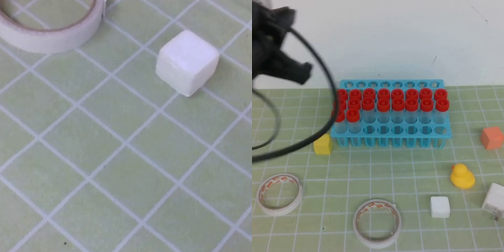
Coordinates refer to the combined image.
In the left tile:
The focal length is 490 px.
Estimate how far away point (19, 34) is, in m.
0.388
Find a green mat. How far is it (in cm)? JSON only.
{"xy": [108, 179], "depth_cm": 35.0}
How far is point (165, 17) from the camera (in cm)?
43.2
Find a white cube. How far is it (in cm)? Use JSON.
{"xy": [188, 62], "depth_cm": 37.1}
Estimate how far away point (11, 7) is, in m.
0.420
